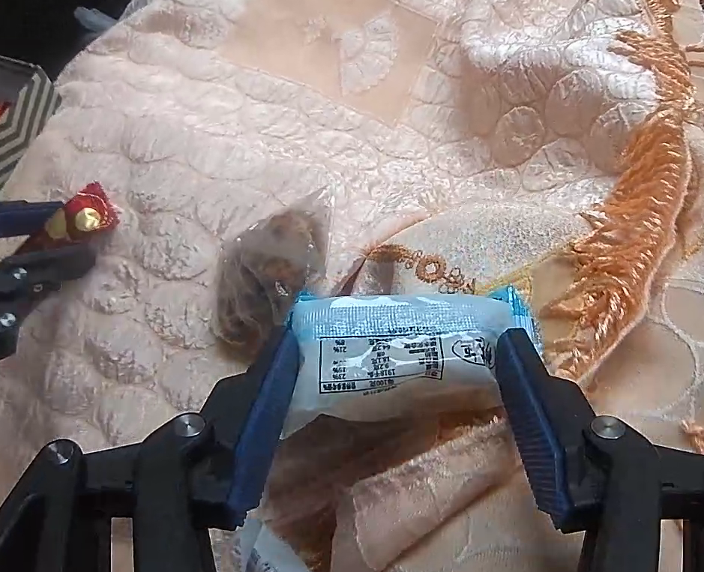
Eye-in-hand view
<question>Estimate how far from the lens pixel x=118, y=570 is. (Unit: metres) Number only.</question>
<answer>0.160</answer>
<question>Estimate how far from the lens pixel x=599, y=214 is. (Unit: metres) Number only.</question>
<answer>0.160</answer>
<question>Estimate how far from the lens the orange fringe @ x=648, y=190 is. (Unit: metres) Number only.</question>
<answer>0.141</answer>
<question>Estimate how far from the lens pixel x=256, y=33 is. (Unit: metres) Number only.</question>
<answer>0.284</answer>
<question>Estimate how far from the lens pixel x=40, y=498 is. (Unit: metres) Number only.</question>
<answer>0.060</answer>
<question>Estimate how far from the lens pixel x=456, y=456 is. (Unit: metres) Number only.</question>
<answer>0.112</answer>
<question>Tell me how far into the scene pixel x=321, y=3 sits, measured from the camera. (Unit: metres) Number only.</question>
<answer>0.289</answer>
